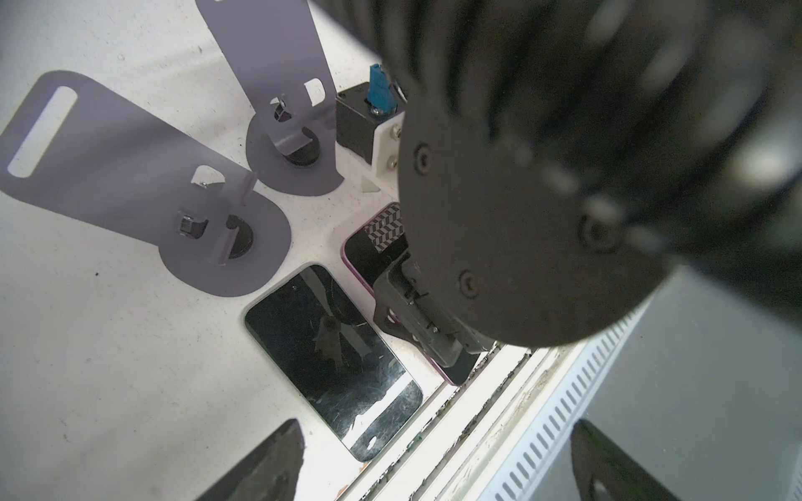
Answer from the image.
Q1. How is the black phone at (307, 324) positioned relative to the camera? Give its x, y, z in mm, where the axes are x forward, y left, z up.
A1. (229, 96, -43)

